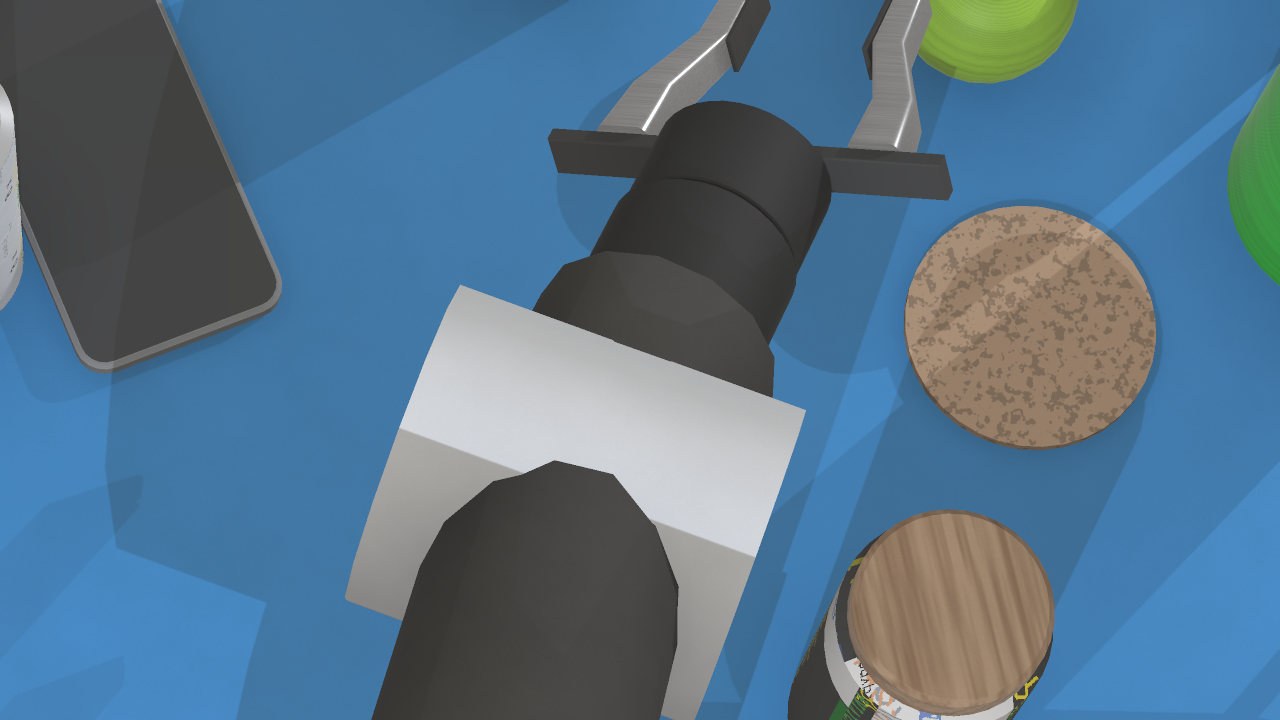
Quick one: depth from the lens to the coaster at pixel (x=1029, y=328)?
1.70 meters
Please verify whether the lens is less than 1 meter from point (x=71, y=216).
no
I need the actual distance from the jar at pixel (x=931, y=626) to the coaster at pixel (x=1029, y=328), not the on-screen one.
0.21 meters
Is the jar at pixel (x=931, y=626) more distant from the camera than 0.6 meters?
yes
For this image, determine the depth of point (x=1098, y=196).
1.72 meters
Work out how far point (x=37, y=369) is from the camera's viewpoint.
1.66 meters
